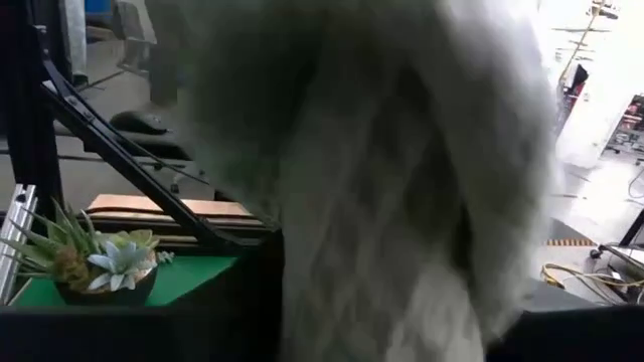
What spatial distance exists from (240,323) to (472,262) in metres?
0.040

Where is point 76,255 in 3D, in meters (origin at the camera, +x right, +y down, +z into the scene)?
(-0.258, 0.077, 0.338)

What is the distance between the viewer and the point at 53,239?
0.340 m

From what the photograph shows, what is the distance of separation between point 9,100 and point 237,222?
0.356m

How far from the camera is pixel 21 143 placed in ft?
1.291

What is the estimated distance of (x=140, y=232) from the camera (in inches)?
16.53

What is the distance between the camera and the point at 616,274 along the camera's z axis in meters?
2.340

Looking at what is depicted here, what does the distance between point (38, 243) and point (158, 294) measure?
0.153m

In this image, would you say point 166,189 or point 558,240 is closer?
point 166,189

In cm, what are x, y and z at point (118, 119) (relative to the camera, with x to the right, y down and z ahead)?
(-49.7, -15.1, 78.3)

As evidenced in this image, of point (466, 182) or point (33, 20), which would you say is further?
point (33, 20)

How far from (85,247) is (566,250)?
3273mm

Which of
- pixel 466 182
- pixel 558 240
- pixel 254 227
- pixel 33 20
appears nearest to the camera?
pixel 466 182

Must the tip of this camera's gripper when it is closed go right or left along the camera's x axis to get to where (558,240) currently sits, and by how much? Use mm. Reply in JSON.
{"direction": "right", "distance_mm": 2017}

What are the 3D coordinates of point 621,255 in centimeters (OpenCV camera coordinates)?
(222.0, 55.4, 244.9)

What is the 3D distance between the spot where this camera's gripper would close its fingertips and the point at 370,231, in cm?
5.3

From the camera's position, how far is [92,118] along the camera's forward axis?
432mm

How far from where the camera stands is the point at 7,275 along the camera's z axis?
0.387 m

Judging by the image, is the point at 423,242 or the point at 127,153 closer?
the point at 423,242

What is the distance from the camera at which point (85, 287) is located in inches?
13.38

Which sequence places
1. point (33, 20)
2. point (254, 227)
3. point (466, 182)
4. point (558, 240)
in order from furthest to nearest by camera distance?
point (558, 240) > point (254, 227) > point (33, 20) > point (466, 182)

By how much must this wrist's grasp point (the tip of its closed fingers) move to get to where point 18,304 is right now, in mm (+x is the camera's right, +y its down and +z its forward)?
(-371, 125, 274)

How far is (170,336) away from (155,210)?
62.0cm

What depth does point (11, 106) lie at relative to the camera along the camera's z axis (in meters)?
0.376

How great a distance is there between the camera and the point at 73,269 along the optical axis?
335 mm

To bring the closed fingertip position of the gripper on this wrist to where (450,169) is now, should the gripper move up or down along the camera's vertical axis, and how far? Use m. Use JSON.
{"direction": "up", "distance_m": 0.021}

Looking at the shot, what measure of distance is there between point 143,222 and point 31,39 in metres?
0.294
